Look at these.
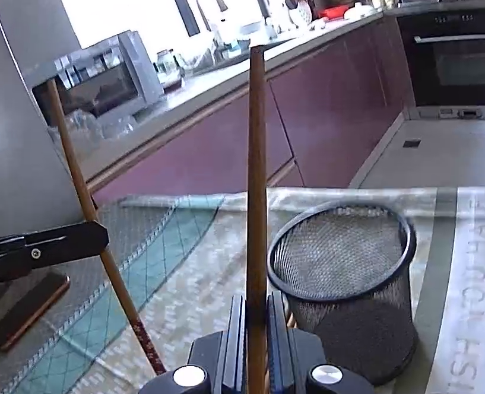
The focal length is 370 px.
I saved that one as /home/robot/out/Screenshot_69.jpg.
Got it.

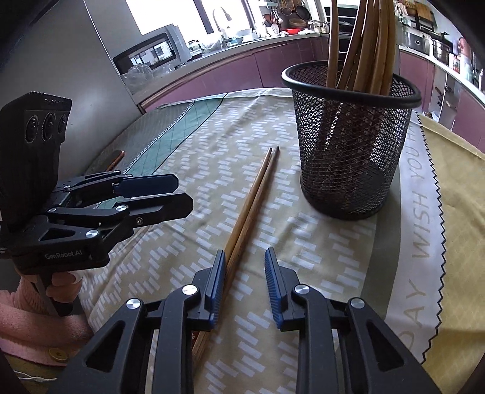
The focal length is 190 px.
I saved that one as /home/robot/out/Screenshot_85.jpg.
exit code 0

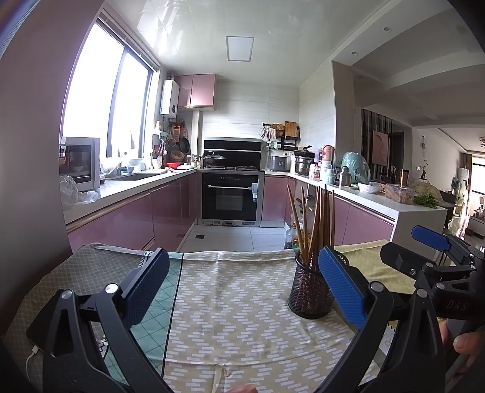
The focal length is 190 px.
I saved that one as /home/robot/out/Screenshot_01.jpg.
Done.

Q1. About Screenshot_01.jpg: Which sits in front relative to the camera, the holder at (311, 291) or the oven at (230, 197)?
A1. The holder

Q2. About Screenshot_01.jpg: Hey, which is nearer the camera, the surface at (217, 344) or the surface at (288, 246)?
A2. The surface at (217, 344)

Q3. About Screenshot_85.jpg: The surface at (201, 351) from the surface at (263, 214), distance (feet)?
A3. Approx. 0.4 ft

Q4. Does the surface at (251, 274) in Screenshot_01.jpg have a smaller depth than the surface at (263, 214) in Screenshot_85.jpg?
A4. No

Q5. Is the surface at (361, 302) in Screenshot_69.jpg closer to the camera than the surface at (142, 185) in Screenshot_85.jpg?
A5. No

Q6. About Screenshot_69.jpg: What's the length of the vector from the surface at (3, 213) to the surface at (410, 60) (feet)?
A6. Approx. 7.8 ft

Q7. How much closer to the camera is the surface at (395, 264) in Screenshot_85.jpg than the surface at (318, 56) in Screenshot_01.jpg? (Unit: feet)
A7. 5.1 ft

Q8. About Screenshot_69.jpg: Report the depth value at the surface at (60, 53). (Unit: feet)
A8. Approx. 4.0 ft

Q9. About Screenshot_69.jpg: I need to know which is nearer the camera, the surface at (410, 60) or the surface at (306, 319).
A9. The surface at (306, 319)

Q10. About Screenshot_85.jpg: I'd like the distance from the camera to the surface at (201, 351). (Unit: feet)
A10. Approx. 0.3 ft

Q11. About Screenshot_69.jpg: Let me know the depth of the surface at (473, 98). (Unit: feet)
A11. Approx. 6.4 ft

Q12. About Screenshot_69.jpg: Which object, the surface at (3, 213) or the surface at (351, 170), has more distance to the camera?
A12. The surface at (351, 170)

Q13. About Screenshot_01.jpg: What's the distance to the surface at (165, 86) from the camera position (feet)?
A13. Approx. 7.0 ft

